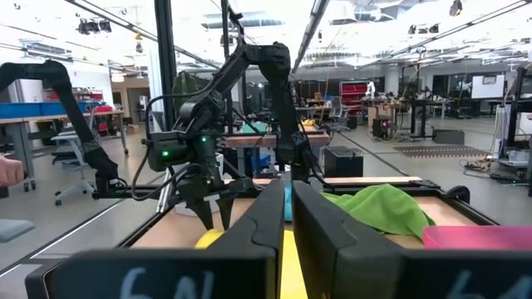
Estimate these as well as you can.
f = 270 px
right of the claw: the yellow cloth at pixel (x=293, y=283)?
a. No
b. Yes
b
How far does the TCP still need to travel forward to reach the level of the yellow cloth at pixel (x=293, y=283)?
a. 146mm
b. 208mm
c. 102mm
b
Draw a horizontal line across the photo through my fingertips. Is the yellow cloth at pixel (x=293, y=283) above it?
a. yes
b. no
b
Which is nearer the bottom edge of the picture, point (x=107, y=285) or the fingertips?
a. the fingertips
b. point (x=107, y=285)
b
